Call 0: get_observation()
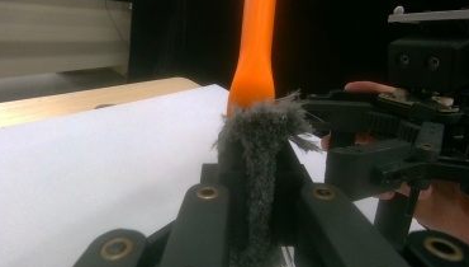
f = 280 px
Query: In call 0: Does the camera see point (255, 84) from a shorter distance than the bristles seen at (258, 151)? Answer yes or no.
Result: no
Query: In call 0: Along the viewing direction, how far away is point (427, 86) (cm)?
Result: 17.1 cm
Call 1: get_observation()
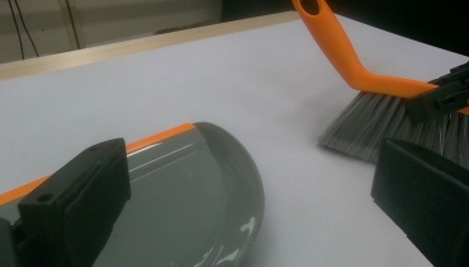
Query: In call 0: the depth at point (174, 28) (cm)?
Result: 132.0 cm
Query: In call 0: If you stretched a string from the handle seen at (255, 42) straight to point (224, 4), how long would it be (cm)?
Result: 115.6 cm
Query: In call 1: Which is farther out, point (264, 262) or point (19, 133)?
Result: point (19, 133)
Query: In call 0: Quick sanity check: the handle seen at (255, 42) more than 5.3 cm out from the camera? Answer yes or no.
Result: yes
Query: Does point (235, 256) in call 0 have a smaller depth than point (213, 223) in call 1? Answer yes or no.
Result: yes
